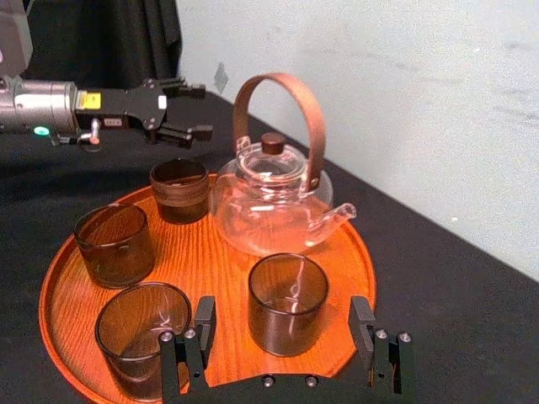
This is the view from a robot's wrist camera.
Q: How wide is the dark tumbler at 289,286 where the fingers would close on it in mm?
A: 57 mm
Q: Before I go further, how long is the dark tumbler at 289,286 in mm?
A: 84 mm
